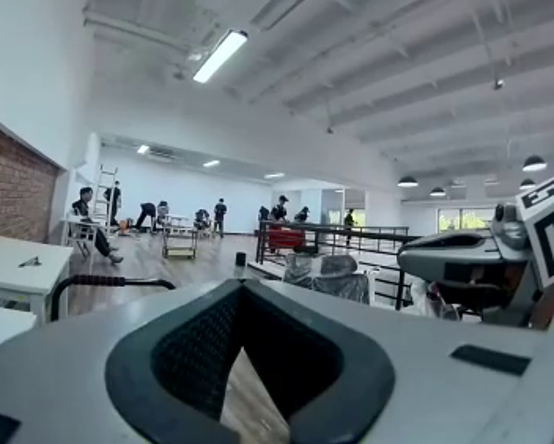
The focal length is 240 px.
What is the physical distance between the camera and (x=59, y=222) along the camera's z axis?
2.525 meters

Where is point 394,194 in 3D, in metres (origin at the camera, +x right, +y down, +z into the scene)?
(3.018, -0.610, 5.934)

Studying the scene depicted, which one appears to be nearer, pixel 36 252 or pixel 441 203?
pixel 36 252

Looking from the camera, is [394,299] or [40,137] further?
[394,299]

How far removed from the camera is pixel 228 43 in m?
1.884

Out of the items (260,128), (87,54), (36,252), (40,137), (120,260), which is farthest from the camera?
(260,128)

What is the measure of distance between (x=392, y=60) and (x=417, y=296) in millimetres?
3343

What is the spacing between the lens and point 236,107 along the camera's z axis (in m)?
4.155

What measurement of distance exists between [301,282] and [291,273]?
0.620ft

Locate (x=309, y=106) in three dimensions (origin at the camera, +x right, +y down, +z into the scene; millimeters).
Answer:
(728, -2331, 4493)

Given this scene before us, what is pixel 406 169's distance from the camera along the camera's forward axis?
19.771 feet

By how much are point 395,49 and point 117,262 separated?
542.3 centimetres

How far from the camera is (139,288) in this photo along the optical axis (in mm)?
2709

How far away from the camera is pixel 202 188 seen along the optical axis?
17.923 ft

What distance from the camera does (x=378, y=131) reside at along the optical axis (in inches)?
214.71

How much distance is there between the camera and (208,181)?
18.016 feet

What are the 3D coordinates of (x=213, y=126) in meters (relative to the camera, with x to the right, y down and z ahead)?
(-1.132, -1.708, 3.914)

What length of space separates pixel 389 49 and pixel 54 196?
17.402 feet

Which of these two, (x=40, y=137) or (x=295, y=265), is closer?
(x=40, y=137)

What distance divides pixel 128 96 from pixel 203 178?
2.767m

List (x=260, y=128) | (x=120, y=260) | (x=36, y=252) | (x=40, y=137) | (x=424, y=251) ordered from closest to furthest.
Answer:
1. (x=424, y=251)
2. (x=36, y=252)
3. (x=40, y=137)
4. (x=120, y=260)
5. (x=260, y=128)

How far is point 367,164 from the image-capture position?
6.722 m

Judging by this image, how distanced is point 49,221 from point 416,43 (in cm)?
577.5
